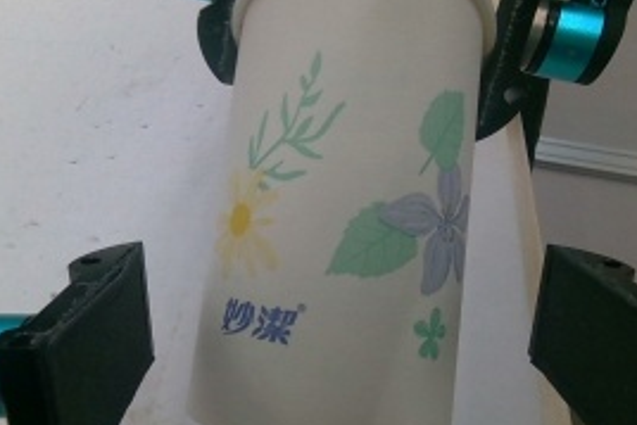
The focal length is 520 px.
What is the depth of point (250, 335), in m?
0.085
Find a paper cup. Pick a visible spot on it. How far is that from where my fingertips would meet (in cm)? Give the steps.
Where the fingertips would meet: pixel (339, 302), depth ≈ 11.4 cm
Paper cup: pixel (324, 366), depth ≈ 8.2 cm
Ahead = object depth - fingertip depth = 8.2 - 11.4 = -3.2 cm
Right of the fingertips ≈ -0.5 cm
Down from the fingertips ≈ 0.8 cm
Total distance = sqrt(ahead^2 + right^2 + down^2) = sqrt((-3.2)^2 + (-0.5)^2 + 0.8^2) = 3.3 cm
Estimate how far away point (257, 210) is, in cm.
8.7
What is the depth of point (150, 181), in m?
0.258
